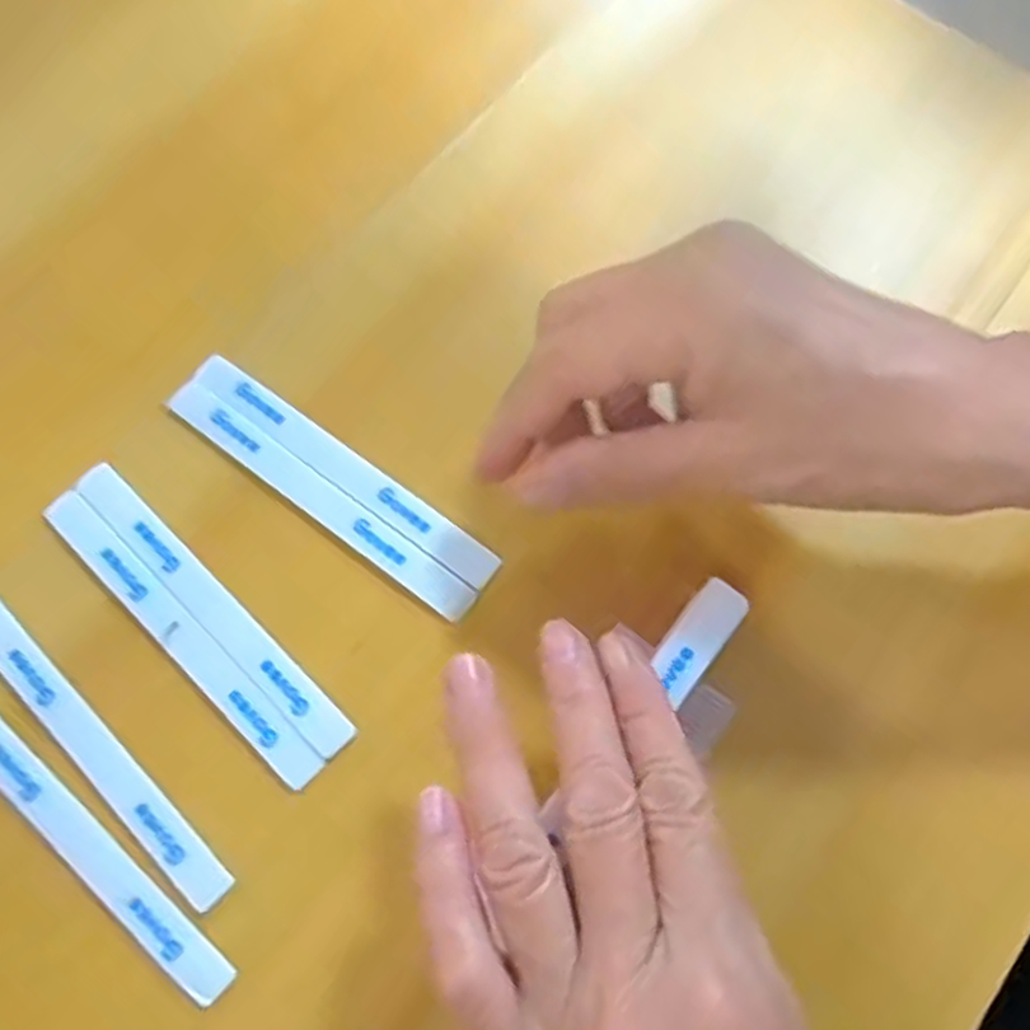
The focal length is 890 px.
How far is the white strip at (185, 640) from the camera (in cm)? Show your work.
Edges: (56, 500), (311, 780)
True size ≈ 11.4 cm
Size in the image = √((311 − 56)² + (780 − 500)²) = 379 px
Depth = focal length × true size / size in the image = 890 × 11.4 / 379 = 26.8 cm
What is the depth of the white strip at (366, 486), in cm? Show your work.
Edges: (203, 361), (493, 577)
True size ≈ 11.7 cm
Size in the image = √((493 − 203)² + (577 − 361)²) = 362 px
Depth = focal length × true size / size in the image = 890 × 11.7 / 362 = 28.8 cm
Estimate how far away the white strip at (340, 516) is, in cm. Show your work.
Edges: (176, 391), (466, 610)
True size ≈ 11.5 cm
Size in the image = √((466 − 176)² + (610 − 391)²) = 363 px
Depth = focal length × true size / size in the image = 890 × 11.5 / 363 = 28.2 cm
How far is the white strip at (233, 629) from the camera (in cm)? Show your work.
Edges: (88, 470), (344, 748)
True size ≈ 11.5 cm
Size in the image = √((344 − 88)² + (748 − 470)²) = 378 px
Depth = focal length × true size / size in the image = 890 × 11.5 / 378 = 27.1 cm
